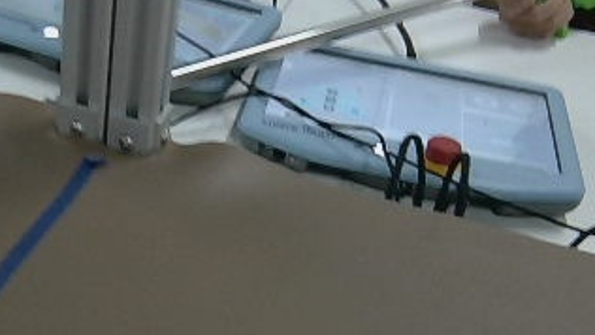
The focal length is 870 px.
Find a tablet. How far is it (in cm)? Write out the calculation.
Location: (509, 121)
Endpoints: (257, 94), (577, 155)
Size in pixels = sqrt((577 - 257)^2 + (155 - 94)^2) = 326 px
True size ≈ 28.8 cm
Depth = focal length * true size / size in pixels = 870 * 28.8 / 326 = 76.9 cm
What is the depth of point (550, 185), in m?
0.724
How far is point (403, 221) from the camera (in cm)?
52.4
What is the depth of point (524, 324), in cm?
46.0
